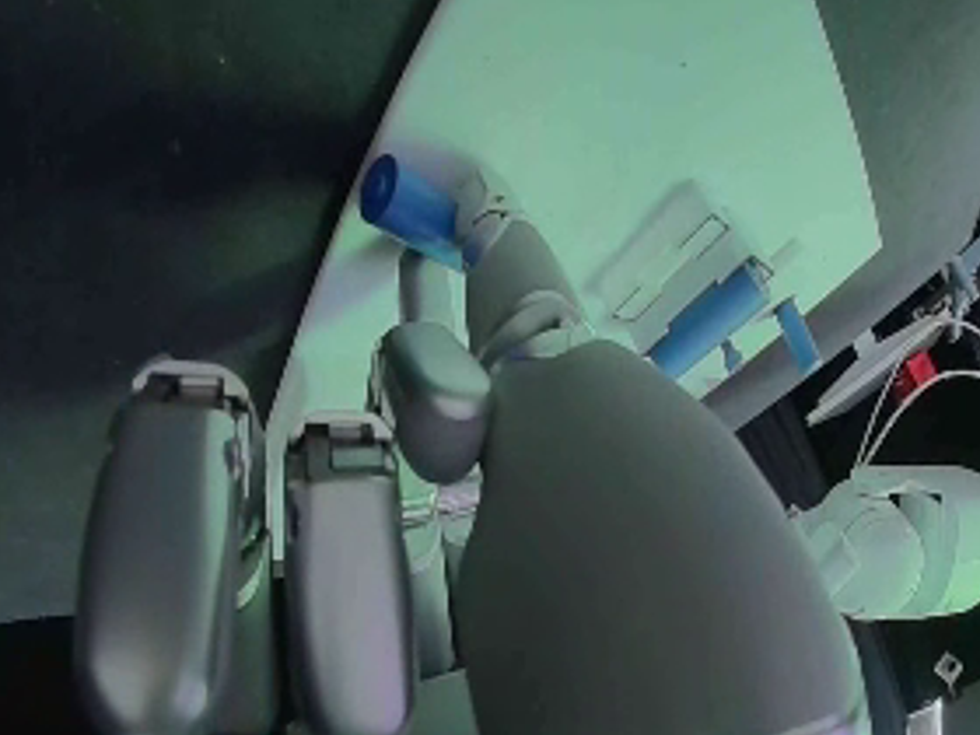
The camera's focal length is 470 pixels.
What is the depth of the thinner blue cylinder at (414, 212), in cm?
11.2
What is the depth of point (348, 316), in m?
0.146
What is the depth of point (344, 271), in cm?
13.0
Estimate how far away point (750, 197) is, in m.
0.185
